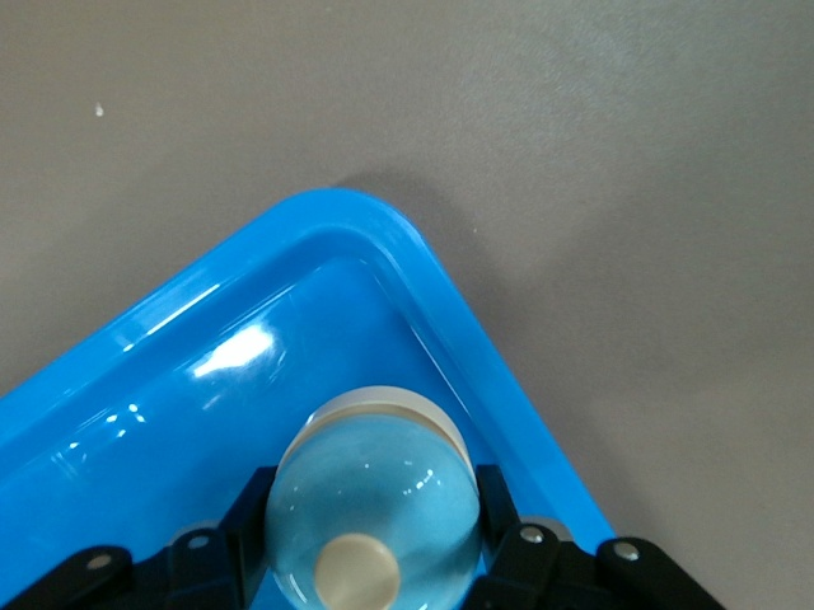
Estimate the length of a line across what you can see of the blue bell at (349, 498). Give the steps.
Real size: about 5.5 cm
Endpoints: (269, 498), (478, 498)
Size in the image = 478 - 269 = 209 px
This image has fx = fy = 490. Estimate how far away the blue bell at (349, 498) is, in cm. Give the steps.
Depth = focal length * real size / size in the image = 490 * 5.5 / 209 = 12.9 cm
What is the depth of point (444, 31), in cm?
18.1
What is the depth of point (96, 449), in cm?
21.0
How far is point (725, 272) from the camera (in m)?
0.19
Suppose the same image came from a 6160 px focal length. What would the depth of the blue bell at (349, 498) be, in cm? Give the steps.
Depth = focal length * real size / size in the image = 6160 * 5.5 / 209 = 162.1 cm
